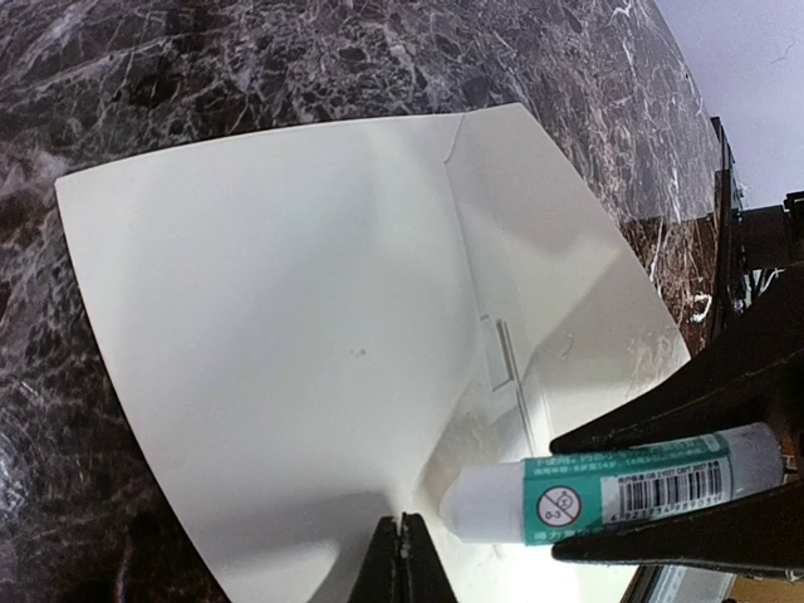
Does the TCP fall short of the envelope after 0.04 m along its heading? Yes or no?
no
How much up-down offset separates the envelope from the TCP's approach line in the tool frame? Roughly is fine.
0.05 m up
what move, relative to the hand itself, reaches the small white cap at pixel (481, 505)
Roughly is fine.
0.02 m right / 0.01 m up / 0.00 m forward
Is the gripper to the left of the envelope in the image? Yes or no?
no
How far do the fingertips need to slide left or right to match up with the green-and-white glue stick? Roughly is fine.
0.03 m right
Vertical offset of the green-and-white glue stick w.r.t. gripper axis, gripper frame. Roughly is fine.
0.01 m up
